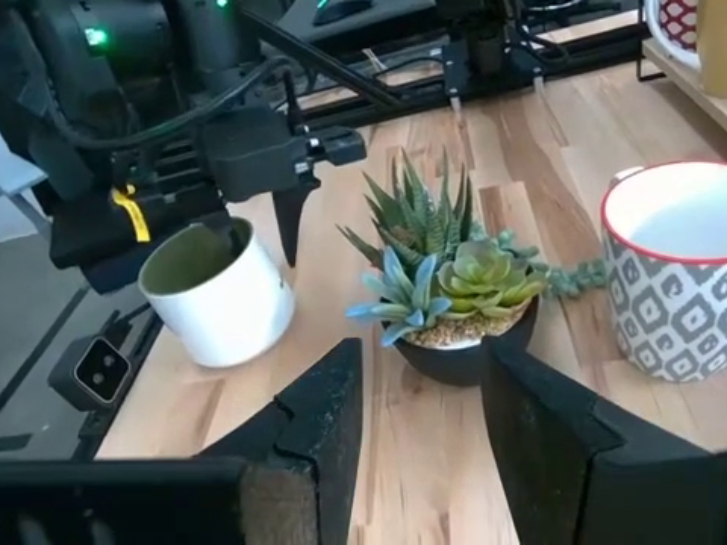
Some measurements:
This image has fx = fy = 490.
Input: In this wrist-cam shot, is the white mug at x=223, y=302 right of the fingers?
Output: No
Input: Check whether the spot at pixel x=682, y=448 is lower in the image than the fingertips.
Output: Yes
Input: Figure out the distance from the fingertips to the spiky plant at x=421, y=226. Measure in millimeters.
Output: About 203 mm
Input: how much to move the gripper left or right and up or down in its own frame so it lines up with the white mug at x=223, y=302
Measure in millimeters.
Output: Left 124 mm, then down 89 mm
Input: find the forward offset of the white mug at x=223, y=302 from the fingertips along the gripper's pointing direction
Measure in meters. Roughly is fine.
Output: About 0.23 m
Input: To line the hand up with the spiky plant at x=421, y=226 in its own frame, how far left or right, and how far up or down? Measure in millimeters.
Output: Right 16 mm, then down 24 mm
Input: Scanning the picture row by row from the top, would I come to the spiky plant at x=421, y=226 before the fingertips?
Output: Yes
